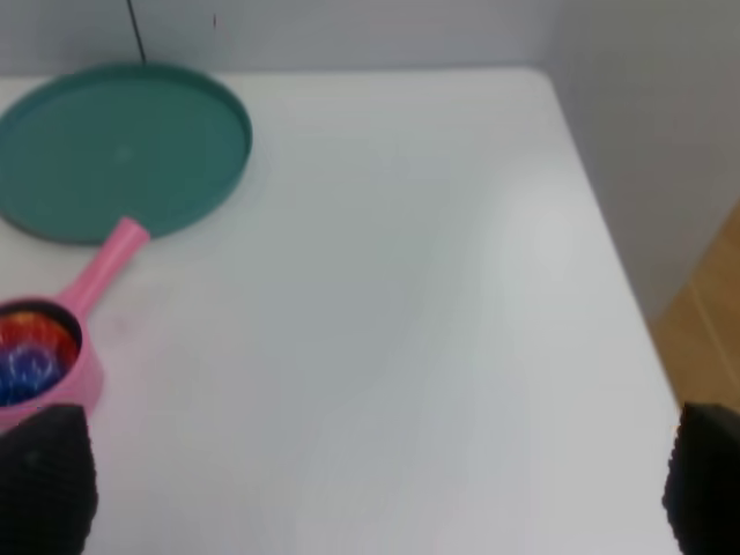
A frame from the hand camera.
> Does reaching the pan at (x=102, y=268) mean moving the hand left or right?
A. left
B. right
A.
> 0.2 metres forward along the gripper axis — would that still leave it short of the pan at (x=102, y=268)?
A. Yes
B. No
A.
